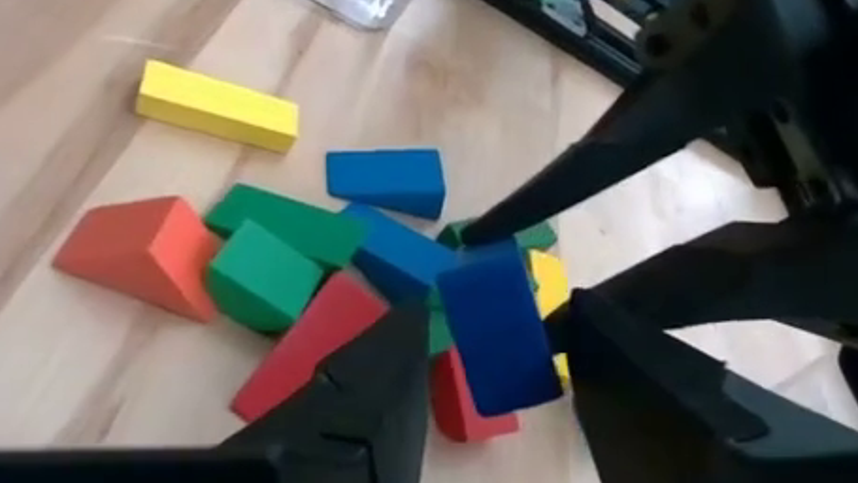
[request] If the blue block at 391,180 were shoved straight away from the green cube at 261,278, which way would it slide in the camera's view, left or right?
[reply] right
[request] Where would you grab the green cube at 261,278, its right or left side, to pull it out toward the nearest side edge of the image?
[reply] left
